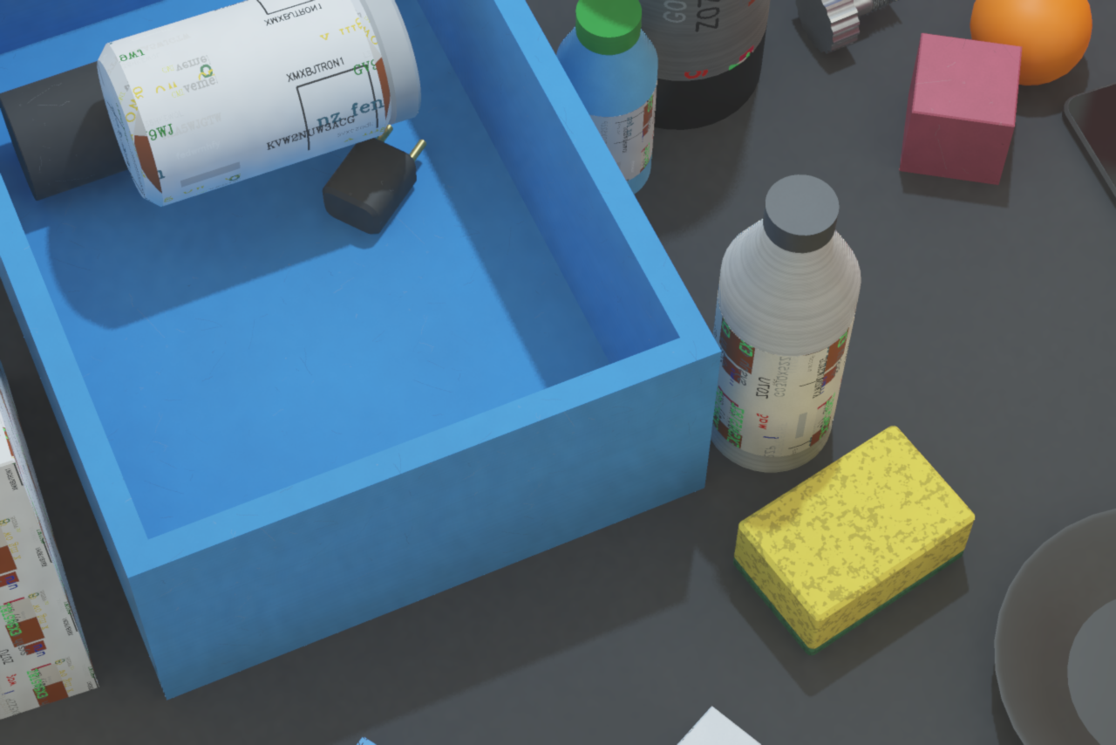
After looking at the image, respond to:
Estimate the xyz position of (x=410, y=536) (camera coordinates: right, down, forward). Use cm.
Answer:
(-6.3, 7.0, 105.1)

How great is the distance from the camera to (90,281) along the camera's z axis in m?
1.187

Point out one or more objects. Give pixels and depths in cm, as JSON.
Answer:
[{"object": "bottle", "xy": [784, 329], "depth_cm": 103.6}, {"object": "cylinder", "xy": [62, 131], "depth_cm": 117.2}]

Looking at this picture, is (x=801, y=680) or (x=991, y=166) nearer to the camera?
(x=801, y=680)

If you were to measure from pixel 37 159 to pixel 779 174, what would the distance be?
360mm

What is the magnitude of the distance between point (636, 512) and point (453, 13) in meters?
0.268

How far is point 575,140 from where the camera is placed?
108.7cm

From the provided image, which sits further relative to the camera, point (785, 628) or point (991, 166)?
point (991, 166)

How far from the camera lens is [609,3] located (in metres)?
1.129

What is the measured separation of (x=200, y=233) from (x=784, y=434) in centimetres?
30.5

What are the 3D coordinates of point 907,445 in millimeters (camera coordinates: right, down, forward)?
(155, 32, 1103)

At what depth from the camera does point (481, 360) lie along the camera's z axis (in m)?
1.166

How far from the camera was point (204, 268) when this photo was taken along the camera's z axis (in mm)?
1191

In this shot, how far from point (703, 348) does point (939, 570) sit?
0.552 ft

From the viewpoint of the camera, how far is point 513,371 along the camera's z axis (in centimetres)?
116.3

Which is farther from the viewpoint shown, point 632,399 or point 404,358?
point 404,358

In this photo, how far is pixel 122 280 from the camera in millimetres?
1187

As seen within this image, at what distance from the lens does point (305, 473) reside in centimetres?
113.4
